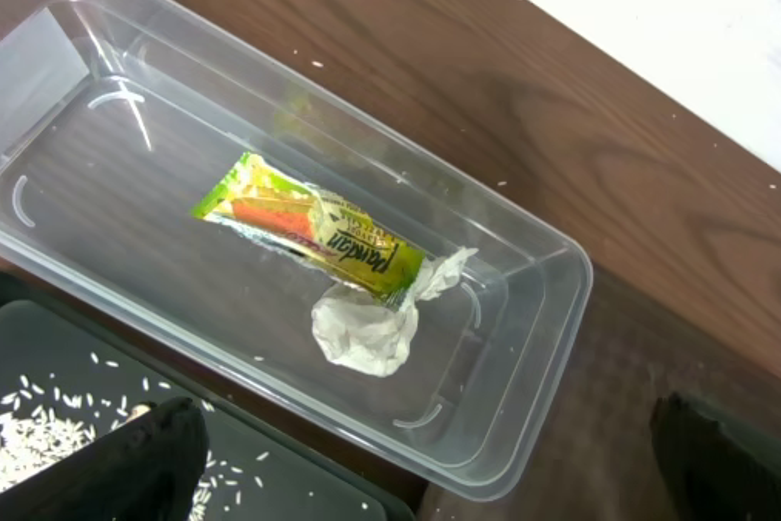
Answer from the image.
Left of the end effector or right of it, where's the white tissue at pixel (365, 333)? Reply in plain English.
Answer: Relative to the end effector, the white tissue at pixel (365, 333) falls on the left.
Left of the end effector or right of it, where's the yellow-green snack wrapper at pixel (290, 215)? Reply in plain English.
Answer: Relative to the end effector, the yellow-green snack wrapper at pixel (290, 215) falls on the left.
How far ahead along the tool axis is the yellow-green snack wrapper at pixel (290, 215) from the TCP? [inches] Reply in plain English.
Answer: Along the tool axis, the yellow-green snack wrapper at pixel (290, 215) sits beyond the tool tip by 8.1 in.
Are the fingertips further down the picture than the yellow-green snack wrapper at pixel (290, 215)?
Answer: Yes.
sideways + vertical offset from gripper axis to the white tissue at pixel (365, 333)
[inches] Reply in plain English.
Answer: Aligning the claw with the white tissue at pixel (365, 333) in the gripper frame takes 1.3 in left and 3.9 in down.
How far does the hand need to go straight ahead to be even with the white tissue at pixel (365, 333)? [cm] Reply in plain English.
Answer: The approach-axis offset between the TCP and the white tissue at pixel (365, 333) is 16.3 cm.
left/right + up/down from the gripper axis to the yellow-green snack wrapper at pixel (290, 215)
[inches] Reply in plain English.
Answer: To center the yellow-green snack wrapper at pixel (290, 215) on the tool axis, the gripper moves 3.2 in left and 1.7 in down.
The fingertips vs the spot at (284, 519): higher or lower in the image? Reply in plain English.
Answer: The fingertips are higher in the image.
